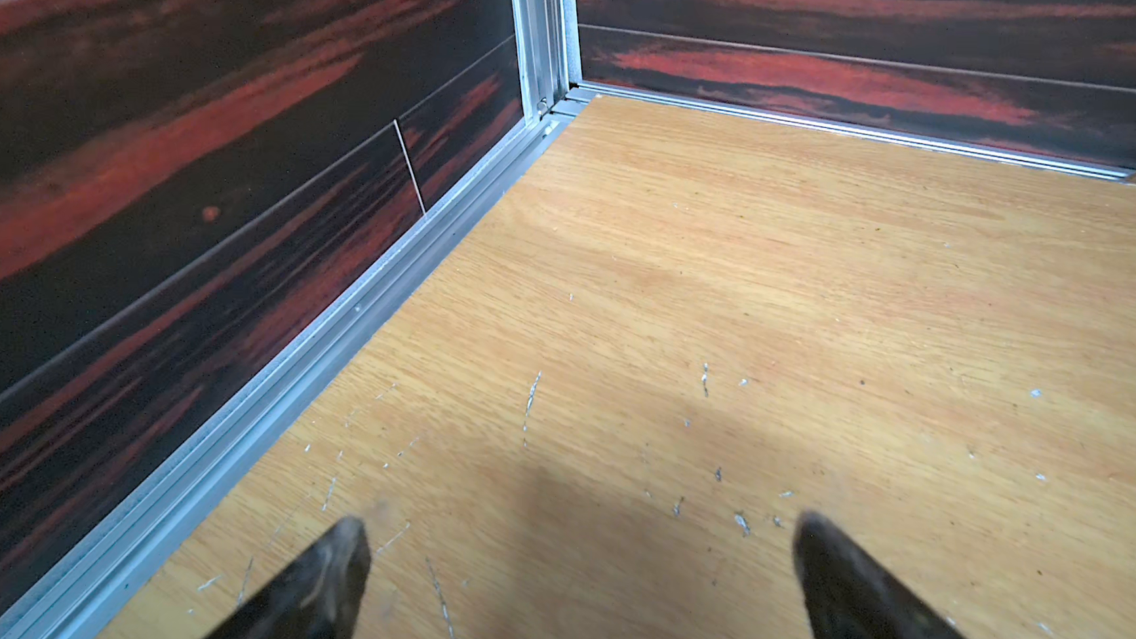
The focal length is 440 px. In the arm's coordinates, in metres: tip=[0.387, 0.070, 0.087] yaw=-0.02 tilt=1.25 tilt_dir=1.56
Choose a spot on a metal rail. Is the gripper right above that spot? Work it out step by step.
Metal rail: at (269, 406)
Going straight down, the gripper lands at: (577, 625)
Offset right in the picture ~ -0.176 m
Offset up in the picture ~ 0.100 m
Picture right, in the arm's axes = (cos(yaw), sin(yaw)) = (cos(-0.02), sin(-0.02)) = (1.000, -0.020)
Picture up, in the arm's axes = (-sin(yaw), cos(yaw)) = (0.020, 1.000)
Move = offset right * picture right + offset up * picture up = -0.176 * (1.000, -0.020) + 0.100 * (0.020, 1.000) = (-0.174, 0.104) m
Target = tip + move = (0.387, 0.070) + (-0.174, 0.104) = (0.213, 0.174) m
Length of the move = sqrt((-0.174)**2 + 0.104**2) = 0.203 m
Lined up (within 0.02 m)? 0.203 >= 0.02, so no
